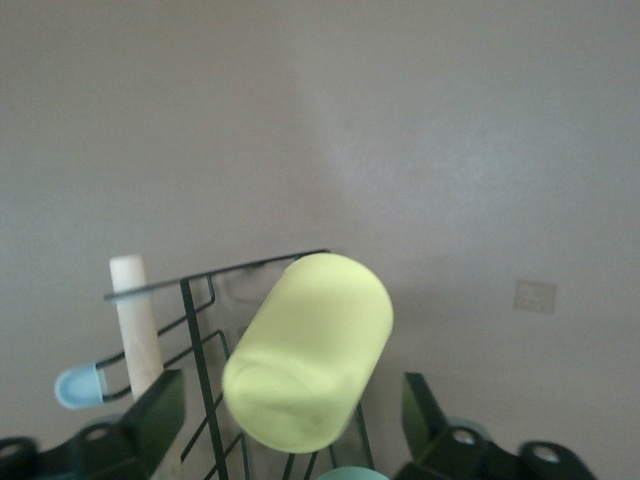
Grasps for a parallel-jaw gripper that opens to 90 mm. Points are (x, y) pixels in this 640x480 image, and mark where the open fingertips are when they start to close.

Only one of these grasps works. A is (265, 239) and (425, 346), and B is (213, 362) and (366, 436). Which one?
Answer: B

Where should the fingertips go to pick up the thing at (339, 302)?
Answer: [[246, 288], [375, 424]]

